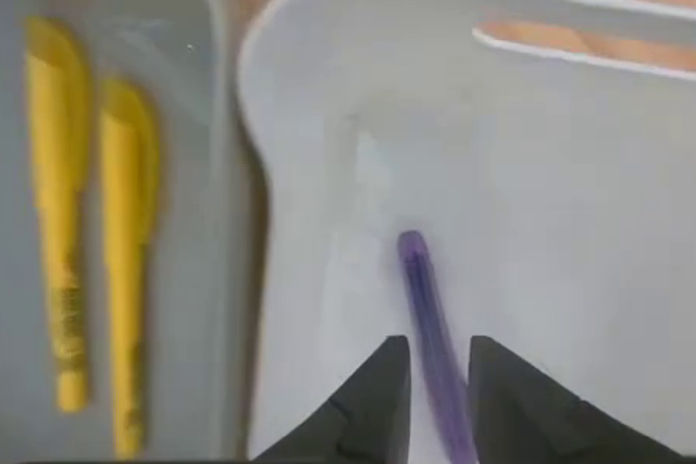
Input: For the shortest reach from an image edge to the white tray at (647, 204), should the arm enter from the right or left edge?
Output: right
Input: Once the photo is flipped top to bottom, which side of the frame holds the white tray at (647, 204), left or right?
Output: right
